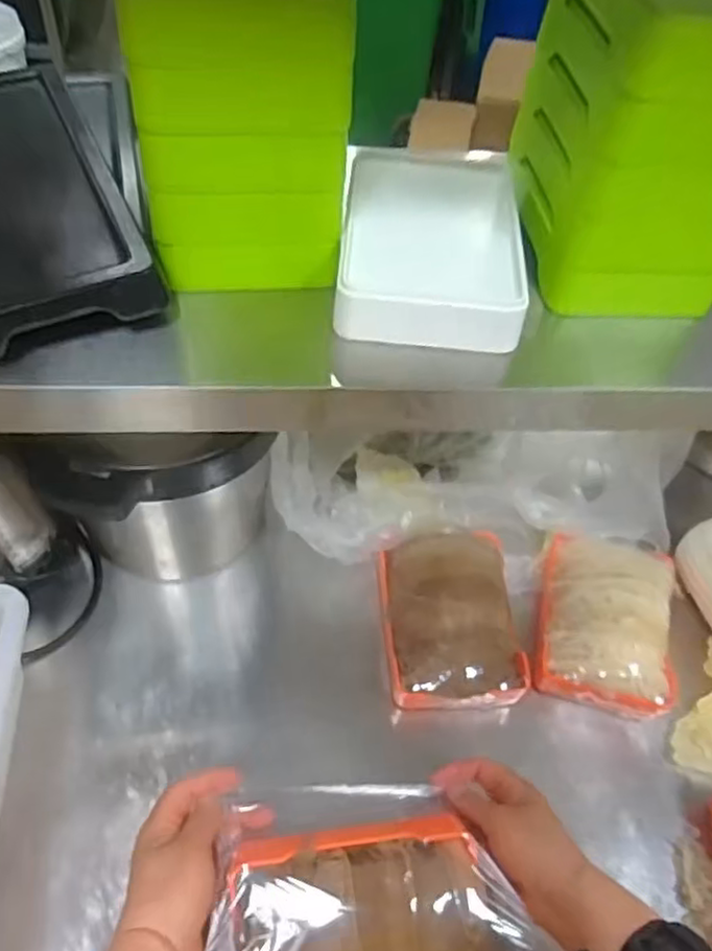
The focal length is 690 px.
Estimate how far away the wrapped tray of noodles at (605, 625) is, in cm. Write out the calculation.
Edge pixels: (605, 539), (605, 709)
Physical size ≈ 15.8 cm
Size in pixels = 709 - 539 = 170 px
Depth = focal length · physical size / size in pixels = 690 · 15.8 / 170 = 64.1 cm
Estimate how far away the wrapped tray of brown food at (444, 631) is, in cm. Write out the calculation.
Edge pixels: (454, 529), (454, 709)
Physical size ≈ 16.4 cm
Size in pixels = 709 - 529 = 180 px
Depth = focal length · physical size / size in pixels = 690 · 16.4 / 180 = 62.9 cm
